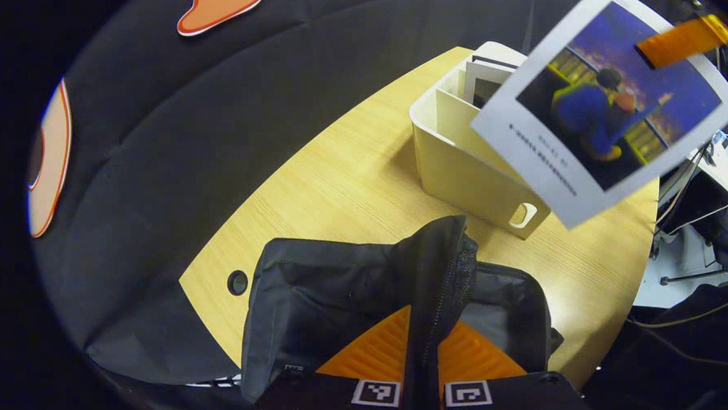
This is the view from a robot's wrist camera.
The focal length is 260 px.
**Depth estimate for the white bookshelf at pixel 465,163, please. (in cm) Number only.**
33.0

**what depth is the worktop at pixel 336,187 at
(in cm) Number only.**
54.5

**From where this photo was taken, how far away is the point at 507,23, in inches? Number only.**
28.6

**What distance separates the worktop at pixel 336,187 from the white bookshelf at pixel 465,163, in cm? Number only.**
29.3

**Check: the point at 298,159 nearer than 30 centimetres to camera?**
nope

